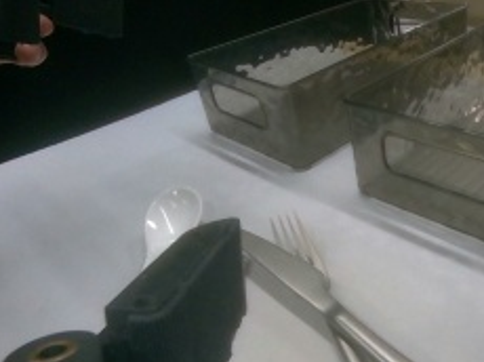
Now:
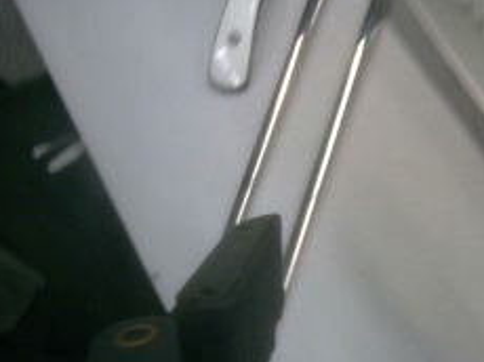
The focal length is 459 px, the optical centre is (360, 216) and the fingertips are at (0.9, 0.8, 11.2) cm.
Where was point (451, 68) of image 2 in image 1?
[291, 289]
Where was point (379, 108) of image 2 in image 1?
[251, 327]
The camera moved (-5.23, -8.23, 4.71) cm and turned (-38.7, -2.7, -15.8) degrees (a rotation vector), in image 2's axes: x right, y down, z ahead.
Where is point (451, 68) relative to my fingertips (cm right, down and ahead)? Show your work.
Same point in image 1: (291, 289)
Lens distortion: small
Without the rotation = (291, 289) rotated by (38.7, 2.7, 15.8) degrees = (334, -64)
Disparity in y = -64 - 68 = -132 px
Pixels from centre = -64 - 216 = -280 px
Depth = (focal length × move down - pixels from centre × move ahead) / disparity = (459 × (-8.23) - (-280) × 4.71) / (-132) = (-3777.57 - (-1318.8)) / (-132) = -2458.77 / (-132) = 18.6 cm
Right of the camera = (x - centre x) × depth / focal length = (451 - 360) × 18.6 / 459 = 3.7 cm
Down from the camera = (y - centre y) × depth / focal length = (68 - 216) × 18.6 / 459 = -6.0 cm
From the fingertips = (right, down, depth) - fingertips = (3.7, -6.0, 18.6) - (0.9, 0.8, 11.2) = (2.8, -6.8, 7.4) cm
Between the fingers? no
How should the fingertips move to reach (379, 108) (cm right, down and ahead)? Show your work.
Same point in image 1: (251, 327)
Lens distortion: small
Without the rotation = (251, 327) rotated by (38.7, 2.7, 15.8) degrees = (283, -30)
Disparity in y = -30 - 108 = -138 px
Pixels from centre = -30 - 216 = -246 px
Depth = (focal length × move down - pixels from centre × move ahead) / disparity = (459 × (-8.23) - (-246) × 4.71) / (-138) = (-3777.57 - (-1158.66)) / (-138) = -2618.91 / (-138) = 19.0 cm
Right of the camera = (x - centre x) × depth / focal length = (379 - 360) × 19.0 / 459 = 0.8 cm
Down from the camera = (y - centre y) × depth / focal length = (108 - 216) × 19.0 / 459 = -4.5 cm
From the fingertips = (right, down, depth) - fingertips = (0.8, -4.5, 19.0) - (0.9, 0.8, 11.2) = (-0.1, -5.3, 7.8) cm
Between the fingers? no
